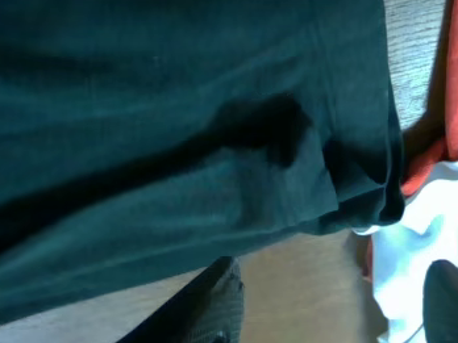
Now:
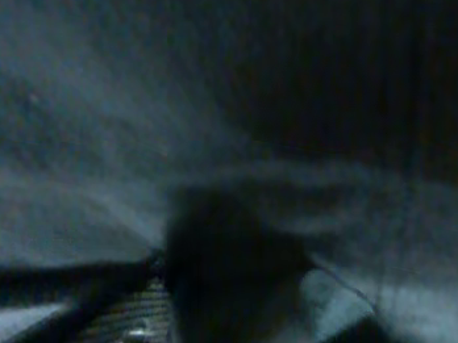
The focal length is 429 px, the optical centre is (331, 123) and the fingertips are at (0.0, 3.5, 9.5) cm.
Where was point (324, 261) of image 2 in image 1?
[300, 100]
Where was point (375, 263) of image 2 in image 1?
[322, 93]
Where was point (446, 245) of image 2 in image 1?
[347, 70]
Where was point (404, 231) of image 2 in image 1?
[328, 68]
